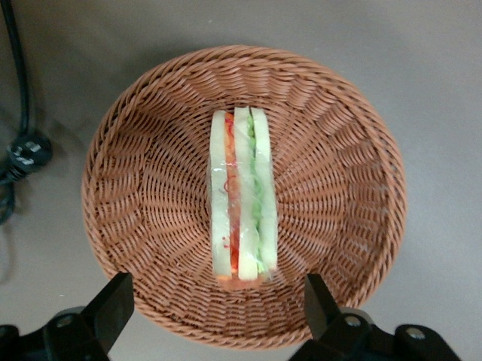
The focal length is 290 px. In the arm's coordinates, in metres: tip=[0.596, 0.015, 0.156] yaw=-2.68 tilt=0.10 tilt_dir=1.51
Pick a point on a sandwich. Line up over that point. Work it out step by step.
Sandwich: pixel (242, 199)
Where the gripper would land: (227, 248)
Error right in the image ≈ 0.009 m
Error up in the image ≈ 0.027 m
Image right, in the arm's axes = (cos(yaw), sin(yaw)) = (cos(-2.68), sin(-2.68)) = (-0.895, -0.445)
Image up, in the arm's axes = (-sin(yaw), cos(yaw)) = (0.445, -0.895)
Move = error right × image right + error up × image up = 0.009 × (-0.895, -0.445) + 0.027 × (0.445, -0.895) = (0.004, -0.028) m
Target = tip + move = (0.596, 0.015) + (0.004, -0.028) = (0.600, -0.013) m
Distance to move = √(0.004² + (-0.028)²) = 0.028 m
Lined up to begin with (within 0.02 m)? 0.028 ≥ 0.02, so no
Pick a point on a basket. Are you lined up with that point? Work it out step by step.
Basket: pixel (143, 173)
Where the gripper would land: (227, 248)
Error right in the image ≈ -0.098 m
Error up in the image ≈ 0.028 m
Image right, in the arm's axes = (cos(yaw), sin(yaw)) = (cos(-2.68), sin(-2.68)) = (-0.895, -0.445)
Image up, in the arm's axes = (-sin(yaw), cos(yaw)) = (0.445, -0.895)
Move = error right × image right + error up × image up = -0.098 × (-0.895, -0.445) + 0.028 × (0.445, -0.895) = (0.100, 0.019) m
Target = tip + move = (0.596, 0.015) + (0.100, 0.019) = (0.696, 0.034) m
Distance to move = √(0.100² + 0.019²) = 0.102 m
Lined up (within 0.02 m)? 0.102 ≥ 0.02, so no
